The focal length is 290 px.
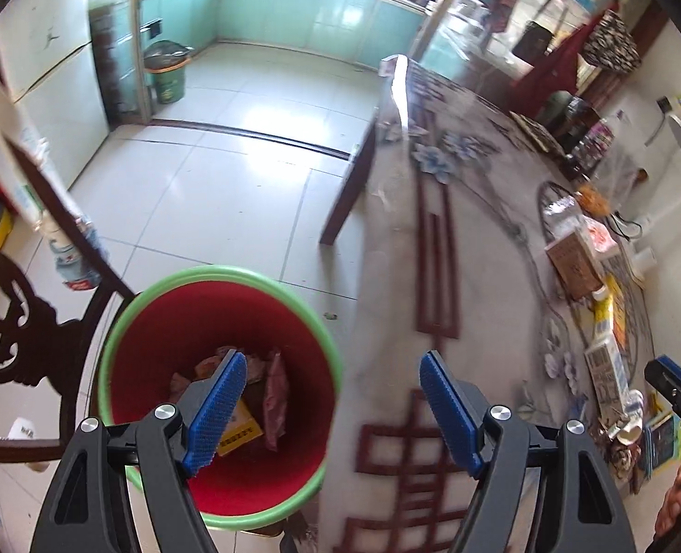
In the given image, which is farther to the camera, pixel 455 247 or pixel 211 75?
pixel 211 75

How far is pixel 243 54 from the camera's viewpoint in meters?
1.695

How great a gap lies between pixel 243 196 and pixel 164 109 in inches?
35.65

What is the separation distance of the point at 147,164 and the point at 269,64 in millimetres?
1309

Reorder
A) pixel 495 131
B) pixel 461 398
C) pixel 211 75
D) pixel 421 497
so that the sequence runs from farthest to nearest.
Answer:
pixel 211 75 > pixel 495 131 > pixel 421 497 > pixel 461 398

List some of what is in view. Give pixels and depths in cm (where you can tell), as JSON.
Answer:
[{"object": "dark carved chair", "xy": [8, 332]}, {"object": "green bin", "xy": [169, 74], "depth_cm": 108.3}, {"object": "fridge", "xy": [55, 62]}, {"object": "patterned tablecloth", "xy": [487, 295], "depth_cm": 24.6}, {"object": "brown box", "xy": [573, 260], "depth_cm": 28.4}, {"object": "yellow box", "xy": [241, 427], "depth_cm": 33.8}]

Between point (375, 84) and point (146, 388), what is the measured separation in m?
2.384

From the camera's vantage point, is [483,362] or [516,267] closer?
[483,362]

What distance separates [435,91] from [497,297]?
409 millimetres

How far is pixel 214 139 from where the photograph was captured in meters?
1.206

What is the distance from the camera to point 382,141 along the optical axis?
34.4cm

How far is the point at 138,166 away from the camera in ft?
3.364

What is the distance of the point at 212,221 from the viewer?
1.015 meters

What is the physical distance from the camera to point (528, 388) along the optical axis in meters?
0.217

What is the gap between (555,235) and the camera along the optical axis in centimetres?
33.2

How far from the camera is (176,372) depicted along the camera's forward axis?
343 millimetres

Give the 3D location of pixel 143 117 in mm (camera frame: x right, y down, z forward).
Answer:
(-1076, -884, 1110)

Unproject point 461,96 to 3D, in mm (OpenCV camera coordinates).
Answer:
(255, -379, 474)
